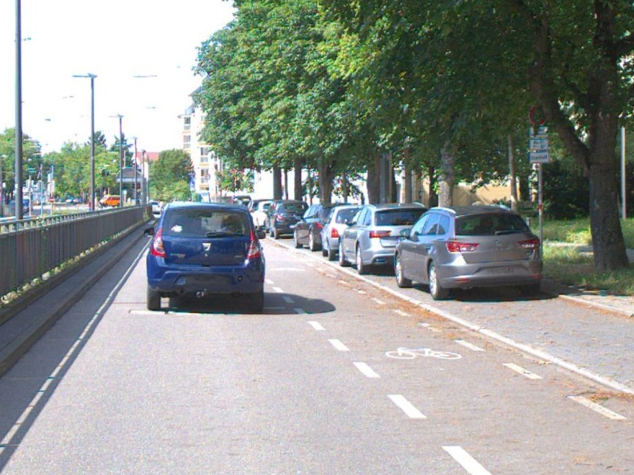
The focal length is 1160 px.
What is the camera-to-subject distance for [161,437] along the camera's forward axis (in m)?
7.77

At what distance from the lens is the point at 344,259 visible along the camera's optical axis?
28229 millimetres

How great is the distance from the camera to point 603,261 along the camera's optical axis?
2240 centimetres

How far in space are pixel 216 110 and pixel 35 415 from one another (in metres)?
69.0

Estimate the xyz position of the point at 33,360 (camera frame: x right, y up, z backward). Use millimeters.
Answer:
(-2745, -1140, -11178)

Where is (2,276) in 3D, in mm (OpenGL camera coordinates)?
(-3799, -450, -13887)

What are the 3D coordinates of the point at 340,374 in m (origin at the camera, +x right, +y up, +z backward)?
(0.21, -1.20, -10.78)

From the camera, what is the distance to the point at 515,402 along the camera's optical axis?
30.5 feet

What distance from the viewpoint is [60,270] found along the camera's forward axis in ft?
67.7

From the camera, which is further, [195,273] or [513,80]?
[513,80]

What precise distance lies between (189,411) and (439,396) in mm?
2113

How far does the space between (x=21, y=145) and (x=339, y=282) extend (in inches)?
311

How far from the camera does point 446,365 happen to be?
11.5 m

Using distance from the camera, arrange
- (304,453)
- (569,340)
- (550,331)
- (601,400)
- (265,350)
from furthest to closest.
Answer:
(550,331) → (569,340) → (265,350) → (601,400) → (304,453)

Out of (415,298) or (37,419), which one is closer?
(37,419)

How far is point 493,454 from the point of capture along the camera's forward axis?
7353 mm

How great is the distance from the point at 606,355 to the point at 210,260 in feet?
19.3

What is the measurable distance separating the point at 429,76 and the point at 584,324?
9.39 m

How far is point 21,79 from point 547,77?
9.68m

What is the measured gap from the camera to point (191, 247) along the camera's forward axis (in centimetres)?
1579

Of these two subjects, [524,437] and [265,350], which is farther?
[265,350]

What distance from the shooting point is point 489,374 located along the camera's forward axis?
10742mm

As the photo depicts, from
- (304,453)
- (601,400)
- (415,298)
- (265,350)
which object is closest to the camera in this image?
(304,453)
